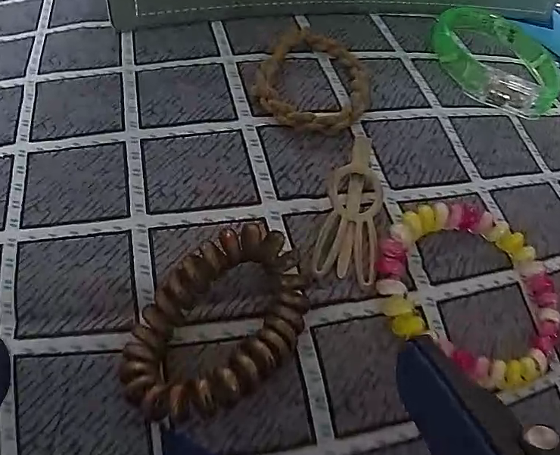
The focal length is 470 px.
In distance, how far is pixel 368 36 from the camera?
21.5 centimetres

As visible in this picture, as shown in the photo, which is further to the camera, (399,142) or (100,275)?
(399,142)

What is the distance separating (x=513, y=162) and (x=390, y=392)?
0.116 m

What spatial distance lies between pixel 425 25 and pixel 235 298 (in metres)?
0.187

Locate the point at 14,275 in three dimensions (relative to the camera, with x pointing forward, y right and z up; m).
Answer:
(0.126, -0.080, -0.016)

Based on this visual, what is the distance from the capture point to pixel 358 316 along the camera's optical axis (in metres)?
0.137

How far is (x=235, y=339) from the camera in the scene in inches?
5.04

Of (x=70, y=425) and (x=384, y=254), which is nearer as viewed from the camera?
(x=70, y=425)

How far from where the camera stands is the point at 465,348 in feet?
0.447

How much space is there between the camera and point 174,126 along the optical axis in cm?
16.7

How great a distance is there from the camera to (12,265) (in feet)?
0.418

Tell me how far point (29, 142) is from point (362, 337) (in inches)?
5.32

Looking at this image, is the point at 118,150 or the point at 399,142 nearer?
the point at 118,150

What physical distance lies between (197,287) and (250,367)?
26mm

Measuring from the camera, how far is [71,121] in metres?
0.162

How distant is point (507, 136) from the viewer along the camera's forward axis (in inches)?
7.57

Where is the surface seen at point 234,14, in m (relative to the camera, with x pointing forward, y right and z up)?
(0.205, -0.019, 0.101)
